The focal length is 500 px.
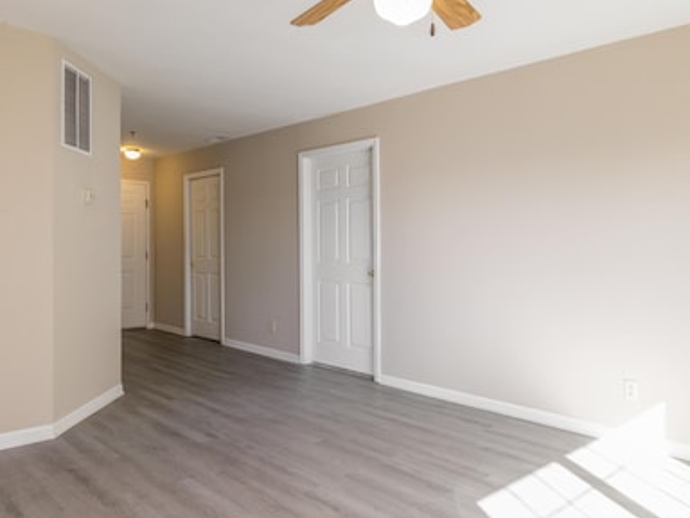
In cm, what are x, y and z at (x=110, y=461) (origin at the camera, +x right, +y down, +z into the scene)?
(-135, 115, 282)

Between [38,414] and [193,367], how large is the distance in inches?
78.6

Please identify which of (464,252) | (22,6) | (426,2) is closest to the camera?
(426,2)

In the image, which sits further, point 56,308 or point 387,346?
point 387,346

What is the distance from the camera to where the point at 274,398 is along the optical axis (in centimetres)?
409

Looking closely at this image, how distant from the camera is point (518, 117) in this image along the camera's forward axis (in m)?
3.68

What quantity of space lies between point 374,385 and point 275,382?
883 millimetres

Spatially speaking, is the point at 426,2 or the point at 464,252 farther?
the point at 464,252

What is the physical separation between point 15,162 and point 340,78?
7.57 ft

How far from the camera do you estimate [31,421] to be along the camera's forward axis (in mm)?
2996

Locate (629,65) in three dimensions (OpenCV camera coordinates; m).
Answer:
(1.73, -1.20, 3.20)

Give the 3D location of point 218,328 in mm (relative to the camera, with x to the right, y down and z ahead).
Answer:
(-1629, 865, 6289)

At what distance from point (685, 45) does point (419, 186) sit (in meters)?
1.92

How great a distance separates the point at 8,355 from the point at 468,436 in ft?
9.56

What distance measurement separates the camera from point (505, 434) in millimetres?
3434

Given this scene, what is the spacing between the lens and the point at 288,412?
376 cm

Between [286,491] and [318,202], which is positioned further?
[318,202]

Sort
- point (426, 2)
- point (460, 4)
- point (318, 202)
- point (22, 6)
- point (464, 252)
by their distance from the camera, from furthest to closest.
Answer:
point (318, 202), point (464, 252), point (22, 6), point (460, 4), point (426, 2)

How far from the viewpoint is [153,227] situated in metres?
7.04

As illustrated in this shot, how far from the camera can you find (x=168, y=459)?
288cm

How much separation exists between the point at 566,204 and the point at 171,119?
3.62m

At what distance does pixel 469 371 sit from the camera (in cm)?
400

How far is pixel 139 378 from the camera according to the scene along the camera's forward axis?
14.8 feet
